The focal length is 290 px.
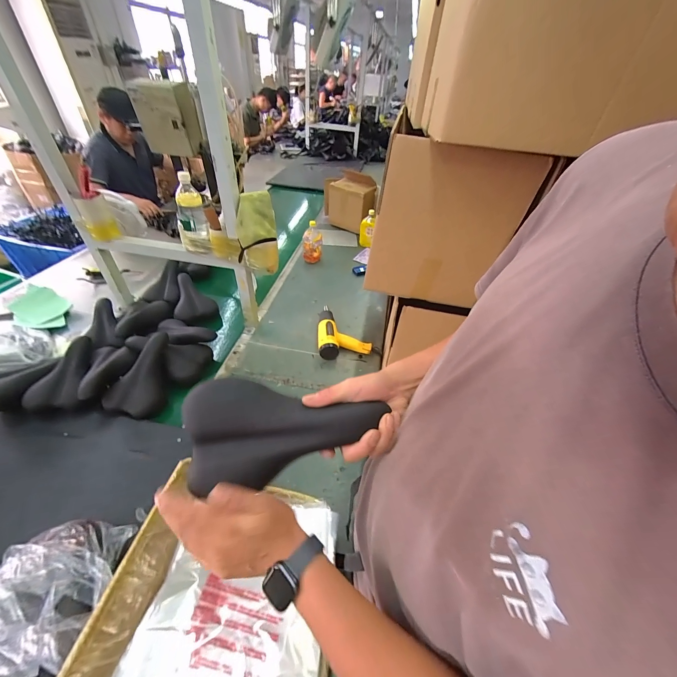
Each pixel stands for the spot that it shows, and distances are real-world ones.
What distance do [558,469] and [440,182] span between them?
57.9 cm

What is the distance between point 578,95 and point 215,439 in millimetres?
677

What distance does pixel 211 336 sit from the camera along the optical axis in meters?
0.975

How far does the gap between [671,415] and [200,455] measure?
39.5 cm

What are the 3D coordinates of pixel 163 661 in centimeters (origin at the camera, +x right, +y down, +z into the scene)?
(-27.2, 50.2, 45.4)

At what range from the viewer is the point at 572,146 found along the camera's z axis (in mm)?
448

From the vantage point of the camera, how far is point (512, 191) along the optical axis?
581mm

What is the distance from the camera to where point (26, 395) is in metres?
0.798

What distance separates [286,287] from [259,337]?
34.0 centimetres

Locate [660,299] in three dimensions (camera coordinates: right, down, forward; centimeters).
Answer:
(15.5, -1.9, 14.1)

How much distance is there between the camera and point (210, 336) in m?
0.972

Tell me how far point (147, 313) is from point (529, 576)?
1289 millimetres

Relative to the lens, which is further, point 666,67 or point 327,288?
point 327,288

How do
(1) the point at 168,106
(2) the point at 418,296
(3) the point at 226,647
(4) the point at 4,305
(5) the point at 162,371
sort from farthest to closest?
(1) the point at 168,106 > (4) the point at 4,305 > (5) the point at 162,371 > (2) the point at 418,296 > (3) the point at 226,647

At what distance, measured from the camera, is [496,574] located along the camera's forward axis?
0.172 m

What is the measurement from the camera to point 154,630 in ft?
1.567

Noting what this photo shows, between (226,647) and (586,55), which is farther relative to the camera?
(226,647)

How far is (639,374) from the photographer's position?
0.138m

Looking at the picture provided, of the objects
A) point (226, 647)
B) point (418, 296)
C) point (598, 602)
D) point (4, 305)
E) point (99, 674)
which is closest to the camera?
point (598, 602)

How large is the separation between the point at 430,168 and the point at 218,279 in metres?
1.157

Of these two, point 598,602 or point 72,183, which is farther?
point 72,183

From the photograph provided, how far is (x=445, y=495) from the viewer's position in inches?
9.28

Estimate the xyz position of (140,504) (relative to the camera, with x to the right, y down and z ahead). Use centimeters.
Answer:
(-44.6, 37.4, 66.0)
